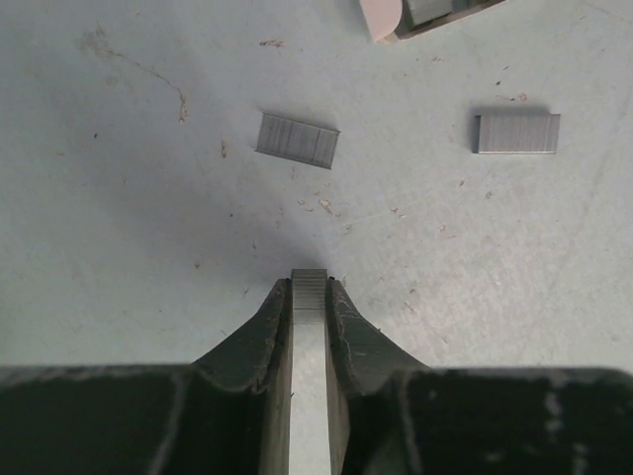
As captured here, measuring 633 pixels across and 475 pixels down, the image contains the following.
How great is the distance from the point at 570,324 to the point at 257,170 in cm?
12.9

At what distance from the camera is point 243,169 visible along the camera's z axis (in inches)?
5.71

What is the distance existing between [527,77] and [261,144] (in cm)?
9.0

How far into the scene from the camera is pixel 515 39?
13.7cm

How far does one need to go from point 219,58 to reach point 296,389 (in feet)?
0.402

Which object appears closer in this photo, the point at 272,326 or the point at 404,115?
the point at 272,326

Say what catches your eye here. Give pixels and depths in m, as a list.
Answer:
- staple strip [310, 291]: 0.155 m

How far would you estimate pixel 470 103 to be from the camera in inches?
5.56

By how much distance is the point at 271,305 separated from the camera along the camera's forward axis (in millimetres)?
117

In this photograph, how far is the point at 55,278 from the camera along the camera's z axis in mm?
153

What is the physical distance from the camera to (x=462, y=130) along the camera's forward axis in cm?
14.3

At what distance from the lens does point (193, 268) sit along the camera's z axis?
0.153 m

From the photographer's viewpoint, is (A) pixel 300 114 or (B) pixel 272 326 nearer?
(B) pixel 272 326

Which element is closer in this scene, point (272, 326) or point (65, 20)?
point (272, 326)

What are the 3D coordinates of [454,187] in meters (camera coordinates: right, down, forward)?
(0.048, -0.017, 0.147)

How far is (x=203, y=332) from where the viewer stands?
0.522ft

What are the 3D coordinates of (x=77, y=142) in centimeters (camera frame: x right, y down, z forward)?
(-8.1, -3.2, 14.2)

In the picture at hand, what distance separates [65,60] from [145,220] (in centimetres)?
5.7
